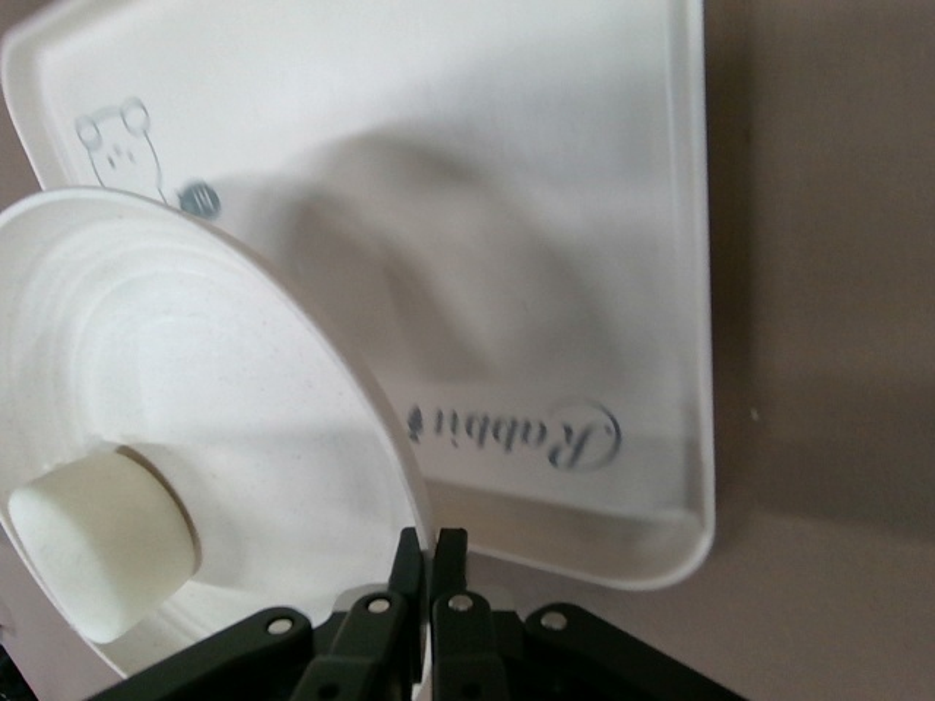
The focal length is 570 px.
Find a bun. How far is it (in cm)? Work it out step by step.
Location: (104, 562)
Opposite edges: (69, 464), (148, 613)
Span in the image = √((148 - 69)² + (613 - 464)²) = 169 px
Real span ≈ 6.2 cm
Distance = focal length × real span / span in the image = 570 × 6.2 / 169 = 20.9 cm
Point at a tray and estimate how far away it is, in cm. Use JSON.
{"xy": [513, 221], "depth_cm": 17.0}
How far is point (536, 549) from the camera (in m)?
0.213
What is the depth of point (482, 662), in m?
0.091
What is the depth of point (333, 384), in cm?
16.4
